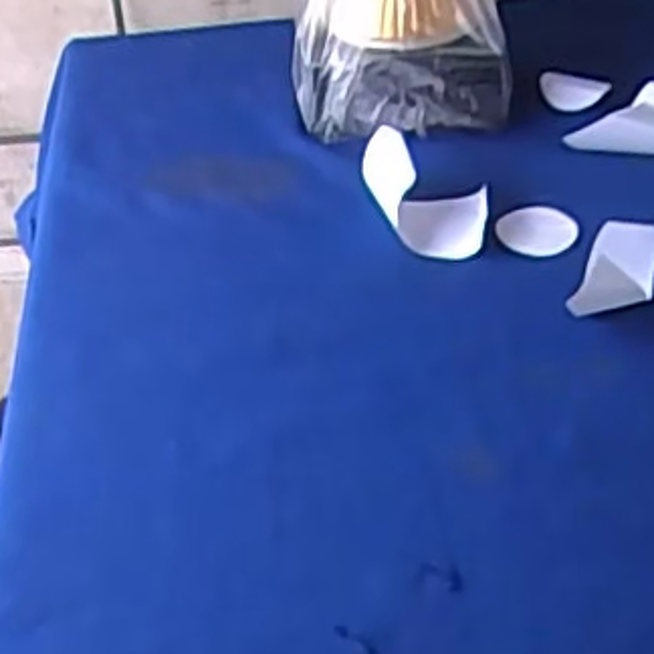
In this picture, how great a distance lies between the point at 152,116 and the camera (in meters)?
0.923

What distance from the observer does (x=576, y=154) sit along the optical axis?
817 mm

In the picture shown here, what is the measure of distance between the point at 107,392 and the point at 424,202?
0.855 feet

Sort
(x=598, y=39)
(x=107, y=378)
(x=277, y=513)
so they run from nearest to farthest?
(x=277, y=513), (x=107, y=378), (x=598, y=39)

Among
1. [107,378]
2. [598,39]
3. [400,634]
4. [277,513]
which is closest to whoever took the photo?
[400,634]

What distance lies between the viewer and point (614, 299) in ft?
2.282

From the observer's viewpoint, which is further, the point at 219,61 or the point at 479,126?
the point at 219,61

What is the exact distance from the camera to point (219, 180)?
84.0cm

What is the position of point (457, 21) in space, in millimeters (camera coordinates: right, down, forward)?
(92, -215, 827)

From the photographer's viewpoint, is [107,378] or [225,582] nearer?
[225,582]

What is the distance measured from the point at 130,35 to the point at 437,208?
0.381 m

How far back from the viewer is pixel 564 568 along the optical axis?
0.572m

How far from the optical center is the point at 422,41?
0.837 metres

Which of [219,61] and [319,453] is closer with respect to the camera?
[319,453]

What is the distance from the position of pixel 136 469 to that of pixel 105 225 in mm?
223

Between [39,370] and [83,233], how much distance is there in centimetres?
13.1

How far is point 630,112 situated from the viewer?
2.670 feet

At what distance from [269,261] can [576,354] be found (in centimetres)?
21.2

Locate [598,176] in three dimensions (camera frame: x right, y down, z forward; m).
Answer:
(0.187, -0.104, 0.812)

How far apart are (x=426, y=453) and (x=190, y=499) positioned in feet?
0.412

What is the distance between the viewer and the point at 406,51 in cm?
83.6

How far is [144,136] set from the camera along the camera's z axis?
0.893 metres

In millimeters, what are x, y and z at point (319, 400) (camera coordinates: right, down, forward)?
(-4, 41, 664)
